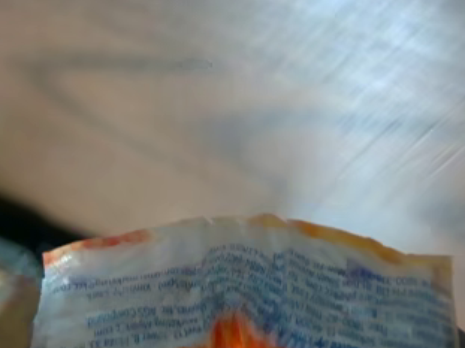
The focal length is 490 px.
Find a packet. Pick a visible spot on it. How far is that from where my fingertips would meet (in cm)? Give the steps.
Where the fingertips would meet: pixel (233, 337), depth ≈ 9.5 cm
Packet: pixel (231, 323), depth ≈ 6.1 cm
Ahead = object depth - fingertip depth = 6.1 - 9.5 = -3.4 cm
Right of the fingertips ≈ 0.0 cm
Down from the fingertips ≈ -1.4 cm
Distance = √(ahead² + right² + down²) = √((-3.4)² + 0.0² + (-1.4)²) = 3.7 cm
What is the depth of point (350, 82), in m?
0.16
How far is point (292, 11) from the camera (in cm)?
14.9
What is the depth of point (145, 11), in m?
0.17
